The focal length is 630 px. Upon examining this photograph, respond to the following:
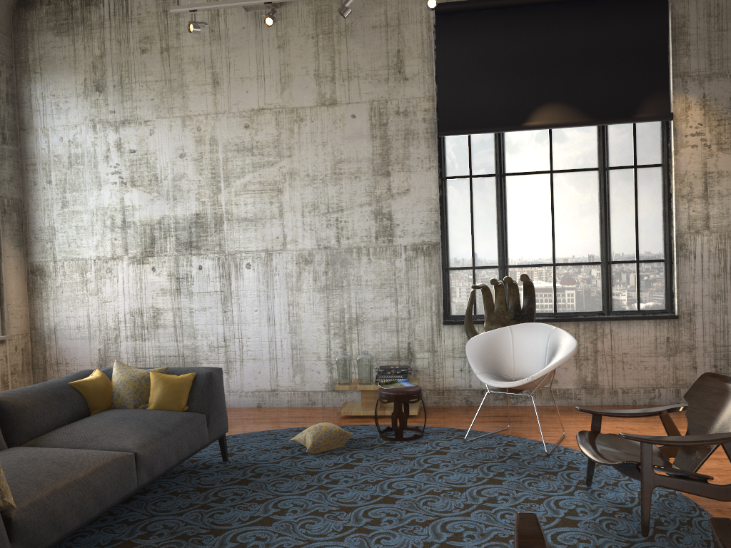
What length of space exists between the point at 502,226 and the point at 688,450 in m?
3.57

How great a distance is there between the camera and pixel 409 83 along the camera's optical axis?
23.5ft

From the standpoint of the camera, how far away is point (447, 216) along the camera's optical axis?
7.25 m

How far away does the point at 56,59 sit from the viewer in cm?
778

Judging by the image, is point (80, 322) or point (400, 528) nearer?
point (400, 528)

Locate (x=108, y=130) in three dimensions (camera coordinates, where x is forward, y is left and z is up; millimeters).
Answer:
(7714, 3129, 2003)

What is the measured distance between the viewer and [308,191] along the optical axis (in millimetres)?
7373

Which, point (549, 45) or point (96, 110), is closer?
point (549, 45)

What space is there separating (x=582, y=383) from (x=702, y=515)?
3179 millimetres

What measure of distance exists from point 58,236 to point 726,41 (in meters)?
7.95

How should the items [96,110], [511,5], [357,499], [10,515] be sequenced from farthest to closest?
[96,110], [511,5], [357,499], [10,515]

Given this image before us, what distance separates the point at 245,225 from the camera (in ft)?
24.6

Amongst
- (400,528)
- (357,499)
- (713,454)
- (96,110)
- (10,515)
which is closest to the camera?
(10,515)

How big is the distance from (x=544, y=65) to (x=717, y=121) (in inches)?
75.1

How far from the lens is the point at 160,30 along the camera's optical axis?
24.8ft

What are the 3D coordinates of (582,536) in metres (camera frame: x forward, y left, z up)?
(3.63, -1.25, -1.39)

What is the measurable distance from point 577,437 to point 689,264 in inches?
137

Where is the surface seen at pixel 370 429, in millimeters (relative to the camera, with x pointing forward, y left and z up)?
(6299, -46, -1343)

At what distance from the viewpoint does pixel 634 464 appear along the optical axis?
3.65 meters

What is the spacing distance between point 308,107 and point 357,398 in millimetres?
3431

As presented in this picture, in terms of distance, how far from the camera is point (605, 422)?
6.21m

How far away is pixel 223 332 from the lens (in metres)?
7.60

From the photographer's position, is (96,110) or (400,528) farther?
(96,110)
